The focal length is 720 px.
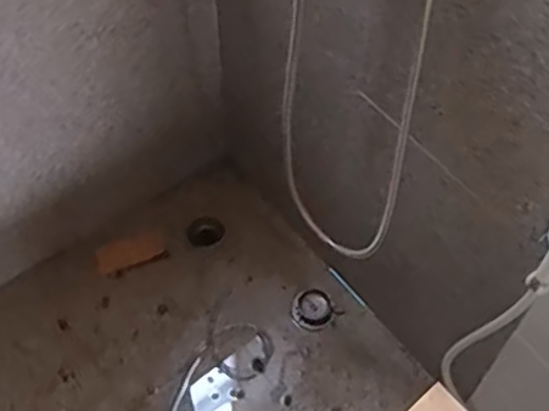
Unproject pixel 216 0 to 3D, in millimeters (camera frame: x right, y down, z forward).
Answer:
(-111, -389, 1372)

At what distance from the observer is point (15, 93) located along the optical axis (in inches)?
49.55

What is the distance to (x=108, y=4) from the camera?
1243 mm

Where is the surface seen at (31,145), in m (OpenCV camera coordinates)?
(-0.458, -0.113, 1.377)

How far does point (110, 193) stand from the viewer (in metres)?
1.628

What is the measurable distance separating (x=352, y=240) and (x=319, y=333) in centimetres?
25.3

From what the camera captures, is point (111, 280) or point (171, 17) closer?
point (171, 17)

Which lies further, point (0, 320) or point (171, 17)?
point (0, 320)

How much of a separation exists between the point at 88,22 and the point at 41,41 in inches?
3.33

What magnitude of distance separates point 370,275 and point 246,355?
0.311 metres

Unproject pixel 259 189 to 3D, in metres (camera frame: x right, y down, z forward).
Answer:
(-0.034, -0.038, 1.682)

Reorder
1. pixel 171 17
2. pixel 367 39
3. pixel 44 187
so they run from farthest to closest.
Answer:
pixel 44 187
pixel 171 17
pixel 367 39

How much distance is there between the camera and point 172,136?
5.311 feet

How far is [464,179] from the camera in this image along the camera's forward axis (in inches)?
39.95

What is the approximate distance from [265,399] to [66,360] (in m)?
0.436

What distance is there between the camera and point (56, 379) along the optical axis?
152.2 cm

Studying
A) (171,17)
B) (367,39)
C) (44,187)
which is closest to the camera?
(367,39)

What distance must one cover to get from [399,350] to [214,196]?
555 millimetres

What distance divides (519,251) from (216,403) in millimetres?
716

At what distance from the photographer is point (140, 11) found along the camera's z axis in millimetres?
1301

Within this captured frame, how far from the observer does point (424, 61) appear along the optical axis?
911 mm

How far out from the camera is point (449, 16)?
838 millimetres

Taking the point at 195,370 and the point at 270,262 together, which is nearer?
the point at 195,370
